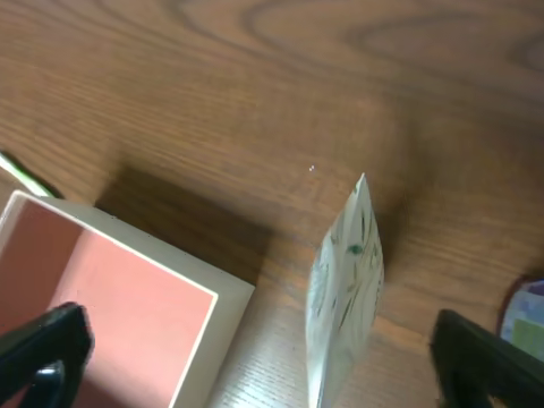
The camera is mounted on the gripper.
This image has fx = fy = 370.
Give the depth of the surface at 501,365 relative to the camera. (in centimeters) 7.0
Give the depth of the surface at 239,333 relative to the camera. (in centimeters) 31.9
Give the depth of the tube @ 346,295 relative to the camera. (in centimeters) 11.9
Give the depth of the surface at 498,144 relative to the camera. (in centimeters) 29.9
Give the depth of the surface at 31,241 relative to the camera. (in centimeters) 30.7
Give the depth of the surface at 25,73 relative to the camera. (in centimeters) 41.6
